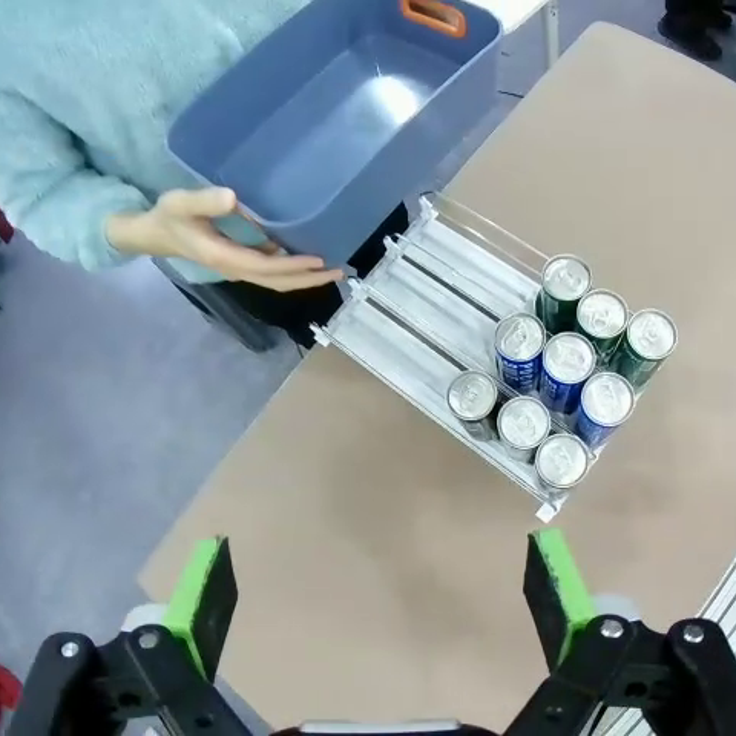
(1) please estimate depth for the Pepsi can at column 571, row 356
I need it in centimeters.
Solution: 50.9 cm
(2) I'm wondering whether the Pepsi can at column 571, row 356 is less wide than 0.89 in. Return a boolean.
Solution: false
